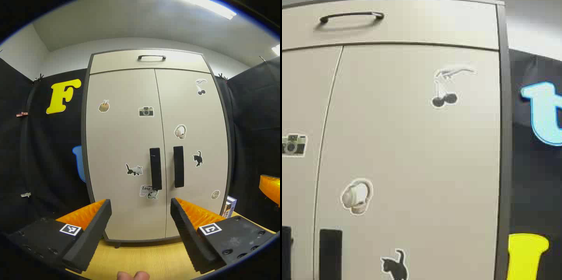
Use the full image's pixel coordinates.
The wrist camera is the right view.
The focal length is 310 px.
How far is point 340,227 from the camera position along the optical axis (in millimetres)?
389

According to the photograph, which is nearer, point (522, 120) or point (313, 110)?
point (313, 110)

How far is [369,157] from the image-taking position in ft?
1.371

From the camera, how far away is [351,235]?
38.4cm

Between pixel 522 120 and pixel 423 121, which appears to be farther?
pixel 522 120

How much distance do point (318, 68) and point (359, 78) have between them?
0.085 meters

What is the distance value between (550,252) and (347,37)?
90.8 cm

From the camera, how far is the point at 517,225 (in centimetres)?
89.5

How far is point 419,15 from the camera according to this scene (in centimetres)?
50.8

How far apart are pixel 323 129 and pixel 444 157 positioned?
0.621 feet

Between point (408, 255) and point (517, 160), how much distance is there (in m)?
0.689

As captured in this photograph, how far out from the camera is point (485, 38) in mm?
478

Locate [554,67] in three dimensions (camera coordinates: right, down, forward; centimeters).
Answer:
(51.7, -37.0, 112.4)

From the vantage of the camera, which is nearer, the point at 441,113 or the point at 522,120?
the point at 441,113

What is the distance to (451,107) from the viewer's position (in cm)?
43.4

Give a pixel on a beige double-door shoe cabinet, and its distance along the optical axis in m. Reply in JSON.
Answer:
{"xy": [403, 189], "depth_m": 0.398}

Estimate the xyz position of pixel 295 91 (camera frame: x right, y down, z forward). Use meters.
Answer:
(-0.209, -0.105, 0.476)

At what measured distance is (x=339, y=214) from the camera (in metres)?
0.395
